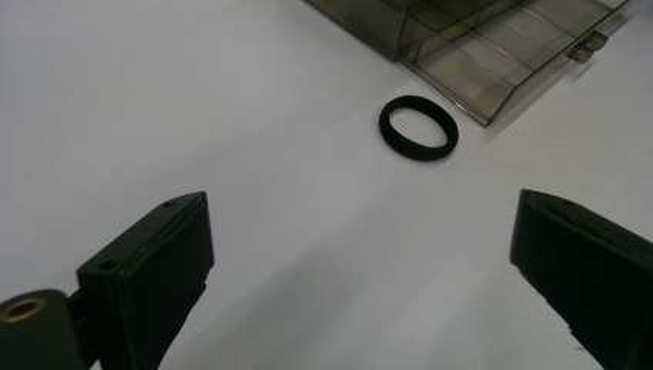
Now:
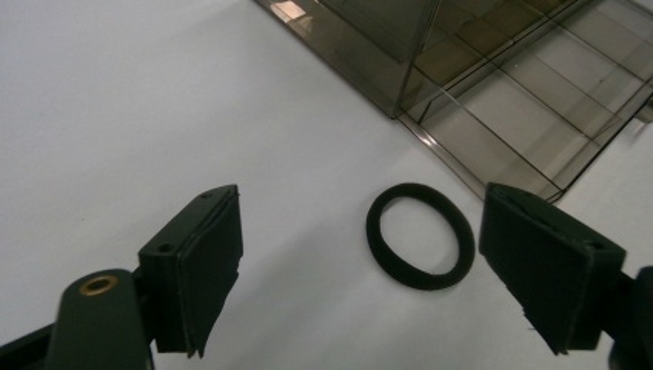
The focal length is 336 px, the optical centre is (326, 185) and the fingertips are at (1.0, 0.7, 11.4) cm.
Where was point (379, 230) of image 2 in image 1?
[389, 123]
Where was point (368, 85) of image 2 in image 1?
[374, 38]
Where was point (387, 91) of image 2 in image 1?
[389, 41]
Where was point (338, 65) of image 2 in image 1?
[351, 27]
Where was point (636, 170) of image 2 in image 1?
[578, 96]
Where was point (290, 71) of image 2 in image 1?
[313, 32]
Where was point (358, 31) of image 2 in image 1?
out of view
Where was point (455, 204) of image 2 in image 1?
[443, 109]
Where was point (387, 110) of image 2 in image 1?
[389, 55]
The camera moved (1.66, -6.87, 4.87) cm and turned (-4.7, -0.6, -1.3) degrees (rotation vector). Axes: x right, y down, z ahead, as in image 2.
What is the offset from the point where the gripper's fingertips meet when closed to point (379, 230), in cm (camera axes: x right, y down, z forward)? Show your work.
Same point in image 1: (389, 123)
Lens distortion: small
With the camera's turn undone = (389, 123) rotated by (4.7, 0.6, 1.3) degrees = (396, 95)
Disparity in y = 95 - 230 = -135 px
Pixels from centre = 95 - 185 = -90 px
Depth = (focal length × move down - pixels from centre × move ahead) / disparity = (336 × (-6.87) - (-90) × 4.87) / (-135) = (-2308.32 - (-438.3)) / (-135) = -1870.02 / (-135) = 13.9 cm
Right of the camera = (x - centre x) × depth / focal length = (379 - 326) × 13.9 / 336 = 2.2 cm
Down from the camera = (y - centre y) × depth / focal length = (230 - 185) × 13.9 / 336 = 1.9 cm
Offset = (right, down, depth) - fingertips = (2.2, 1.9, 13.9) - (1.0, 0.7, 11.4) = (1.2, 1.2, 2.5) cm
Would closing now pinch that exact spot? no
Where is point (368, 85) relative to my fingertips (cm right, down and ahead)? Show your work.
Same point in image 1: (374, 38)
Lens distortion: small
With the camera's turn undone = (374, 38) rotated by (4.7, 0.6, 1.3) degrees = (383, 5)
Disparity in y = 5 - 85 = -80 px
Pixels from centre = 5 - 185 = -180 px
Depth = (focal length × move down - pixels from centre × move ahead) / disparity = (336 × (-6.87) - (-180) × 4.87) / (-80) = (-2308.32 - (-876.6)) / (-80) = -1431.72 / (-80) = 17.9 cm
Right of the camera = (x - centre x) × depth / focal length = (368 - 326) × 17.9 / 336 = 2.2 cm
Down from the camera = (y - centre y) × depth / focal length = (85 - 185) × 17.9 / 336 = -5.3 cm
Offset = (right, down, depth) - fingertips = (2.2, -5.3, 17.9) - (1.0, 0.7, 11.4) = (1.2, -6.0, 6.5) cm
Would closing now pinch that exact spot? no
